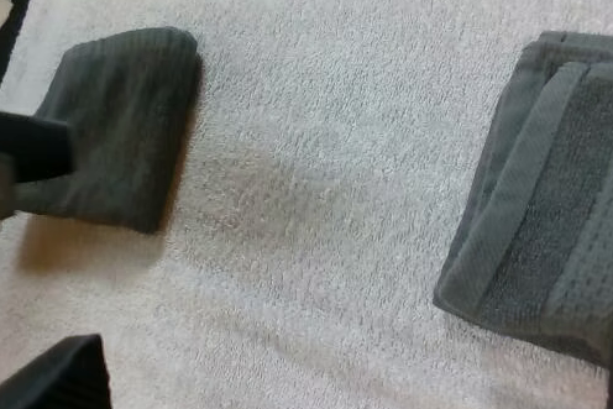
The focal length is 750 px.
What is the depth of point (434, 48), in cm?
45.2
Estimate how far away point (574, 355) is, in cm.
34.0
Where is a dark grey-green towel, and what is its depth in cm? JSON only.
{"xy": [121, 89], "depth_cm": 55.0}
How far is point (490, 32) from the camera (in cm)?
43.4
